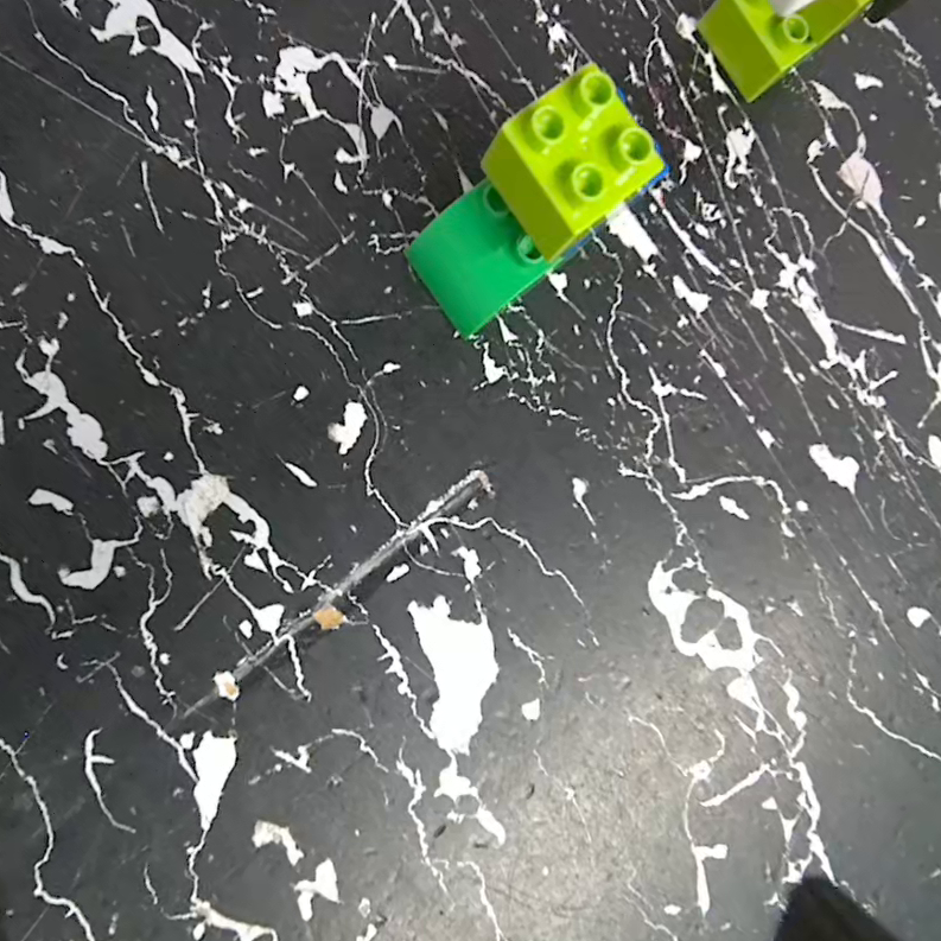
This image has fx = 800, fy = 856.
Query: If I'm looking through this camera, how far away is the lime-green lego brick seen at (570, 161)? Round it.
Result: 20 cm
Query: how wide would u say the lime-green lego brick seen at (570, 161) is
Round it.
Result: 4 cm
